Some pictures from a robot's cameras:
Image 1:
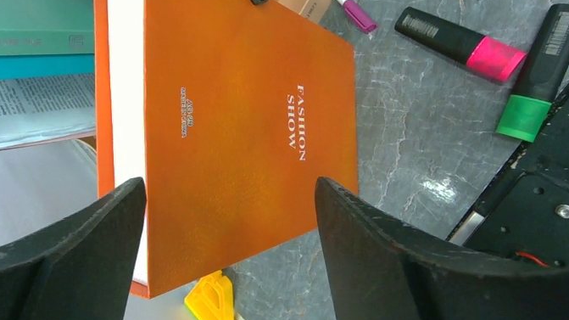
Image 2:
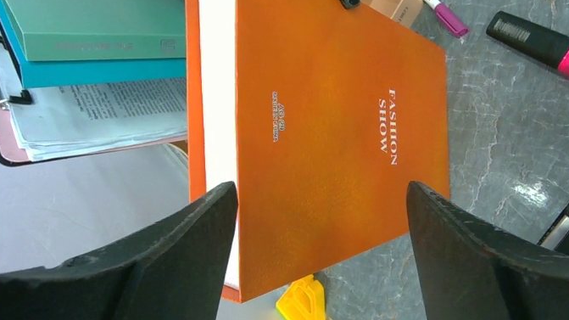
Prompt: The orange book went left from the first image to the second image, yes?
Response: no

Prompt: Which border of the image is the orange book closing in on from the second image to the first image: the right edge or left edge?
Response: left edge

